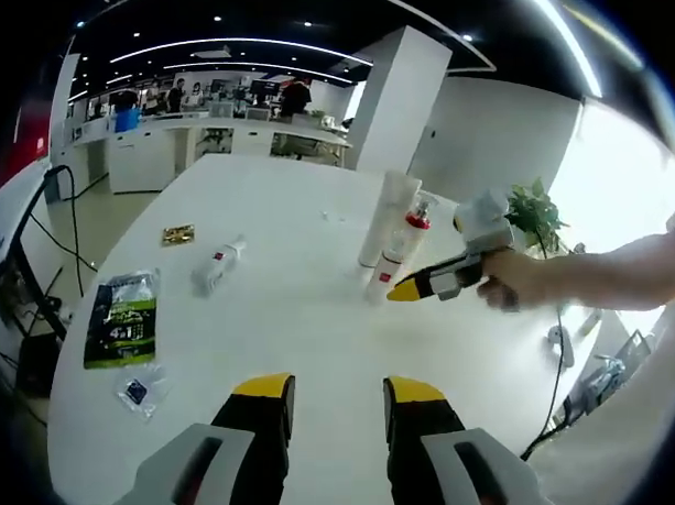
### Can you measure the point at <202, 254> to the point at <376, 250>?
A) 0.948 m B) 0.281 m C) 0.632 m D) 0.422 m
B

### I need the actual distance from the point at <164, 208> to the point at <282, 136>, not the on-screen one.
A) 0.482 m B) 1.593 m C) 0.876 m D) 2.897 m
D

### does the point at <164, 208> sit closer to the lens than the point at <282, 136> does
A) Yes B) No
A

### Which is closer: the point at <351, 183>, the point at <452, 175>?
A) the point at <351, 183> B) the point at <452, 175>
A

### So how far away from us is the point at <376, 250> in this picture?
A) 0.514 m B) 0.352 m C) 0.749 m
B

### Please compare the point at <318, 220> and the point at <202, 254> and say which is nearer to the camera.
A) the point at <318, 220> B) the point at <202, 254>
B

